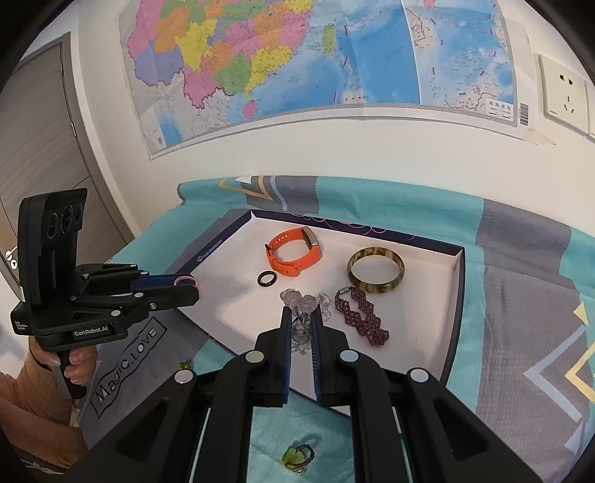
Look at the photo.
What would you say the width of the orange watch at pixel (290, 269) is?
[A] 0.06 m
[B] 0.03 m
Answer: A
